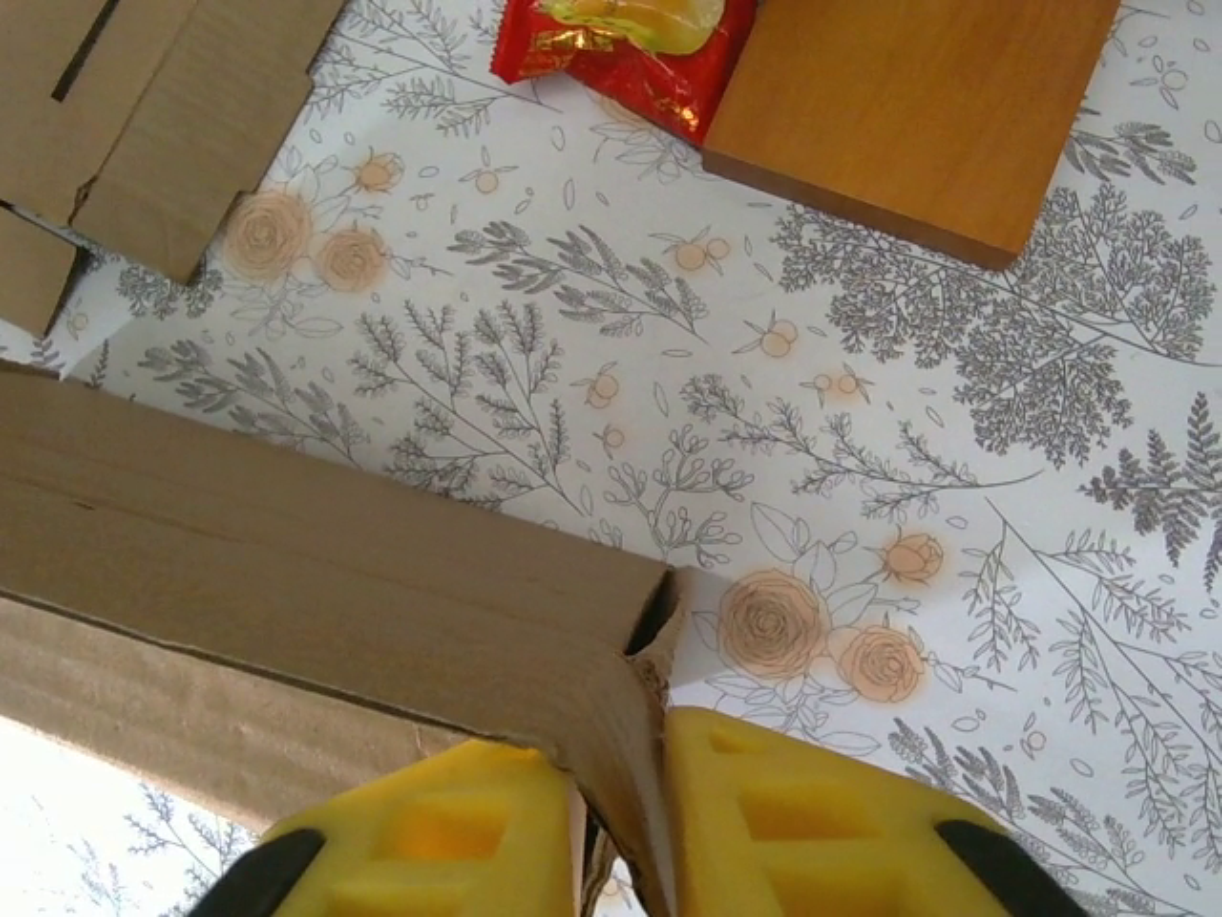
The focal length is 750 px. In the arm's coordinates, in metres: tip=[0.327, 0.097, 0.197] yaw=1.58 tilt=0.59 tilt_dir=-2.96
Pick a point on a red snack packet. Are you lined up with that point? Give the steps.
Red snack packet: pixel (619, 46)
Spot straight below the gripper: (675, 624)
Gap right in the image: about -0.015 m
Gap up in the image: about 0.217 m
Image right, in the arm's axes = (cos(yaw), sin(yaw)) = (cos(1.58), sin(1.58)) = (-0.009, 1.000)
Image up, in the arm's axes = (-sin(yaw), cos(yaw)) = (-1.000, -0.009)
Move = gap right * image right + gap up * image up = -0.015 * (-0.009, 1.000) + 0.217 * (-1.000, -0.009) = (-0.217, -0.017) m
New position = tip + move = (0.327, 0.097) + (-0.217, -0.017) = (0.110, 0.080) m
Distance to move = sqrt((-0.217)^2 + (-0.017)^2) = 0.218 m
Lined up (within 0.02 m)? 0.218 >= 0.02, so no
